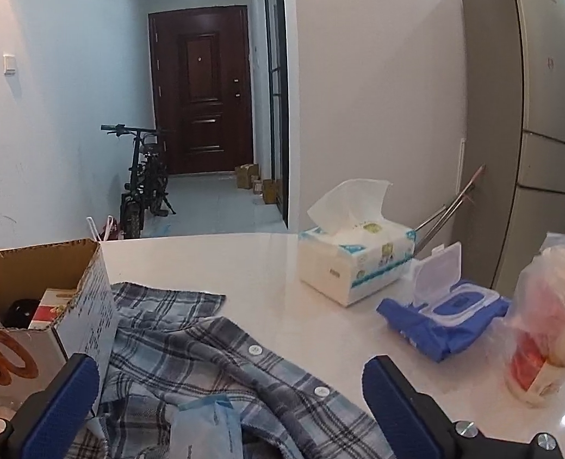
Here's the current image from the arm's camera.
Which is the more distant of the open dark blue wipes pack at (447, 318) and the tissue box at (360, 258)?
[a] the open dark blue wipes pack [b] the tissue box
[b] the tissue box
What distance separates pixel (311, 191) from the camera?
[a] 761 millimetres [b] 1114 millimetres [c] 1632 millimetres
[c] 1632 millimetres
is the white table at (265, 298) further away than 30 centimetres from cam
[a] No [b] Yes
[b] Yes
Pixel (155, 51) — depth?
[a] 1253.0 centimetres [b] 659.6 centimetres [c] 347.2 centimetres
[c] 347.2 centimetres
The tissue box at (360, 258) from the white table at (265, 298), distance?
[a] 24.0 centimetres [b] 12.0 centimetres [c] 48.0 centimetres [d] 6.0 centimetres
[b] 12.0 centimetres
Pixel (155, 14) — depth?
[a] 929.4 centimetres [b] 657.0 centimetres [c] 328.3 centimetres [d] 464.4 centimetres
[c] 328.3 centimetres
